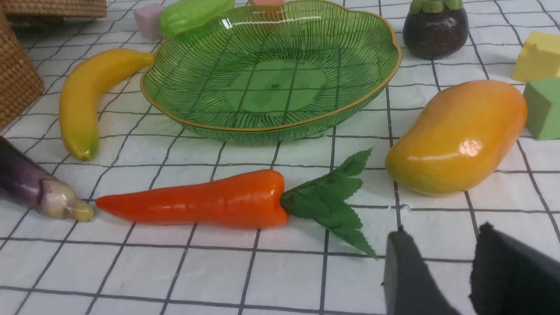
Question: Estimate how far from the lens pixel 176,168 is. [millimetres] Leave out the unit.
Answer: 332

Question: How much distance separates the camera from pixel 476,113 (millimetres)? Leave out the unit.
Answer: 264

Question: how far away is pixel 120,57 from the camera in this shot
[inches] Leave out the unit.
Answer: 17.5

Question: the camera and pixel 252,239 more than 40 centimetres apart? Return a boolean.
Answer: False

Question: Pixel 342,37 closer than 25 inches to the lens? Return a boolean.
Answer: True

